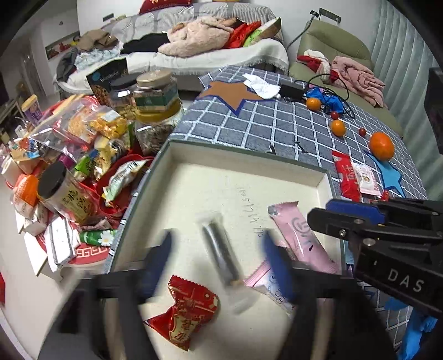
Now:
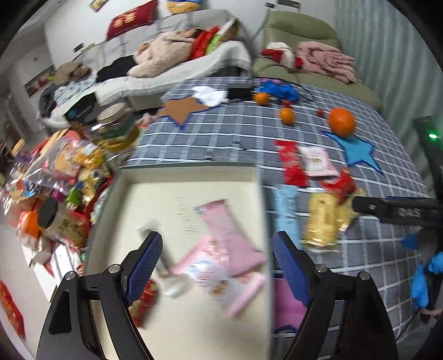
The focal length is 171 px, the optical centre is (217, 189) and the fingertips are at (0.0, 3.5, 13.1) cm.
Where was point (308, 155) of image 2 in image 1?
[359, 172]
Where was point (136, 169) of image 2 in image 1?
[189, 146]
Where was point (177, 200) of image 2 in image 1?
[240, 193]
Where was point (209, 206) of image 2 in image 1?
[279, 207]
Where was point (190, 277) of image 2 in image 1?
[268, 291]
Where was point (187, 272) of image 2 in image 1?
[265, 284]
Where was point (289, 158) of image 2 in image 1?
[345, 171]
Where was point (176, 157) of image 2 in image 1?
[233, 142]
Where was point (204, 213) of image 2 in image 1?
[274, 214]
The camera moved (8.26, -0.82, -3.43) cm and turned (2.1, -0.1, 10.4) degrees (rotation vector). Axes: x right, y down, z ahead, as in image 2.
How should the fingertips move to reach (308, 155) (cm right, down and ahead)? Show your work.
Same point in image 1: (359, 172)
Lens distortion: too large to triangulate
Depth ≈ 24.6 cm
Right of the camera ≈ 14.7 cm
Down from the camera ≈ -5.4 cm
Offset = (right, down, depth) − fingertips = (14.7, -5.4, 24.6) − (0.0, 3.5, 13.1) = (14.7, -8.9, 11.5) cm
If I closed now, would that point be between the fingertips? no
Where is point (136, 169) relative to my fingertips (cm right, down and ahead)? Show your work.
Same point in image 1: (189, 146)
Lens distortion: too large to triangulate
Depth ≈ 23.5 cm
Right of the camera ≈ -12.2 cm
Down from the camera ≈ -2.9 cm
Offset = (right, down, depth) − fingertips = (-12.2, -2.9, 23.5) − (0.0, 3.5, 13.1) = (-12.2, -6.4, 10.4) cm
If I closed now, would that point be between the fingertips? no
